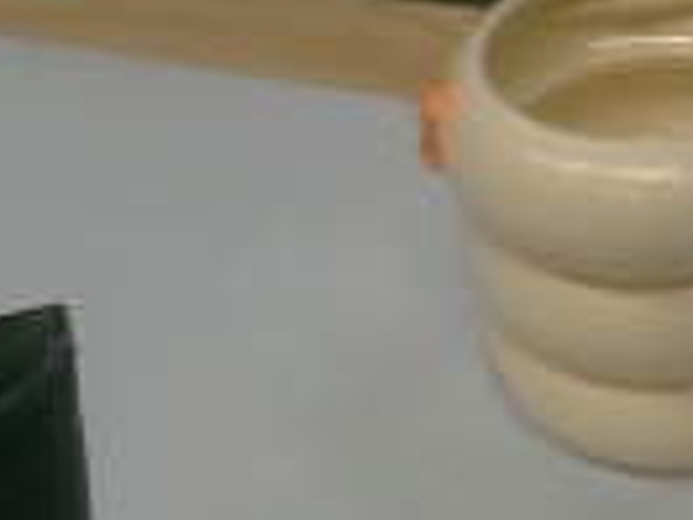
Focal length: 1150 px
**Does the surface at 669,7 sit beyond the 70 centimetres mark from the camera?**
No

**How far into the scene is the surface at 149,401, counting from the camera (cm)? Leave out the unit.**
34.4

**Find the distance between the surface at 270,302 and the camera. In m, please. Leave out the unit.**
0.364

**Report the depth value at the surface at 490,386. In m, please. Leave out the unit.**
0.315

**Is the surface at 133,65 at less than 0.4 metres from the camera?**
No

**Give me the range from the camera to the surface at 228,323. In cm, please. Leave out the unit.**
36.2

